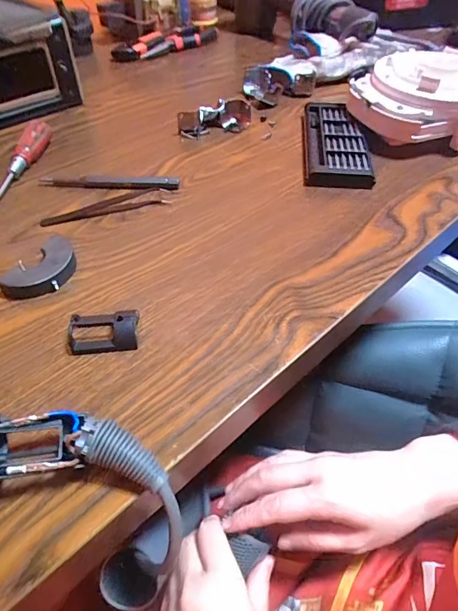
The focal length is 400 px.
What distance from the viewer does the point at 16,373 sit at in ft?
0.846

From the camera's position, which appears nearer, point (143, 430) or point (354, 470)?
point (143, 430)

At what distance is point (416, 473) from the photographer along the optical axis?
0.930ft

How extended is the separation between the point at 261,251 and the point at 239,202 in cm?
7.3

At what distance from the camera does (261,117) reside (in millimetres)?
501

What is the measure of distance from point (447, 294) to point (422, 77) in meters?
0.987

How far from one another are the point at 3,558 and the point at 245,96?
547 mm

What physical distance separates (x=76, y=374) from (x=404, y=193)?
339 millimetres

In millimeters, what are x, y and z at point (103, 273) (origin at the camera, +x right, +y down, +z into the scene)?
(-99, -25, 322)

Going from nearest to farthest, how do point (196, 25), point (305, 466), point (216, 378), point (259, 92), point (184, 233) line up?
point (216, 378) → point (305, 466) → point (184, 233) → point (259, 92) → point (196, 25)

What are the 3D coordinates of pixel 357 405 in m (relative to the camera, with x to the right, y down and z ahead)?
(0.153, 0.119, 0.481)

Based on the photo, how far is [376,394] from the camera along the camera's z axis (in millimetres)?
472

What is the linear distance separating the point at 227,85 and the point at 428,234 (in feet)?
1.186

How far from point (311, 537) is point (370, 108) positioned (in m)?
0.419

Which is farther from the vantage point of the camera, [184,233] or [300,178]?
[300,178]

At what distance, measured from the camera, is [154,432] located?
0.234 m

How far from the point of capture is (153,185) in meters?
0.390

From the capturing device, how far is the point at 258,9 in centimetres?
65.6

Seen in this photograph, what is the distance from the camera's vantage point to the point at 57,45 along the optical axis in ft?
1.516

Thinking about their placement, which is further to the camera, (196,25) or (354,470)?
(196,25)

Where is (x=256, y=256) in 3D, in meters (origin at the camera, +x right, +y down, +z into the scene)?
(0.023, -0.041, 0.336)

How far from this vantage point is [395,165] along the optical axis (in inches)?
16.96

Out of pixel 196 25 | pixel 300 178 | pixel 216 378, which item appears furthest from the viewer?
pixel 196 25
